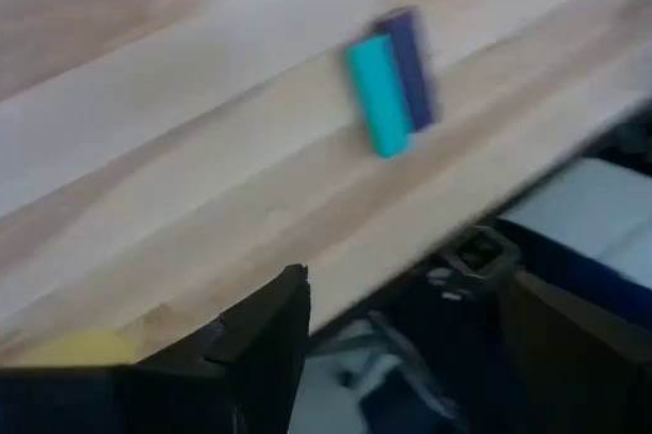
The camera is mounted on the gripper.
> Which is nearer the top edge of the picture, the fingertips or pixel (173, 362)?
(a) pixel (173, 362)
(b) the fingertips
(b)
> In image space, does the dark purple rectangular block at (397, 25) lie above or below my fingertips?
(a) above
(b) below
(a)
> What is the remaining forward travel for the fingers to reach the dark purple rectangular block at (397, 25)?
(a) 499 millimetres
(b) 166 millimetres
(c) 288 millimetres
(b)
